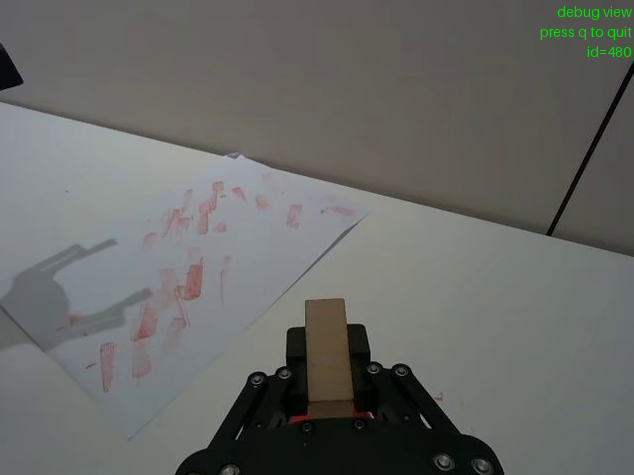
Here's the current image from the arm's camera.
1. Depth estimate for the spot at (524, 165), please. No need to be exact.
That's 37 centimetres.
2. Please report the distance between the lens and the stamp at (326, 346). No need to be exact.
The depth is 15 centimetres.
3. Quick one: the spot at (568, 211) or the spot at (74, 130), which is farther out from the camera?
It's the spot at (74, 130).
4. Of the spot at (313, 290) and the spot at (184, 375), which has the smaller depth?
The spot at (184, 375) is closer.
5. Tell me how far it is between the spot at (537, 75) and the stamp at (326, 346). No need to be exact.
Around 30 centimetres.
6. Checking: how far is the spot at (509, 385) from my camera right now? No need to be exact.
Estimated at 28 centimetres.
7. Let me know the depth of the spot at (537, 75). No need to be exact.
It's 32 centimetres away.
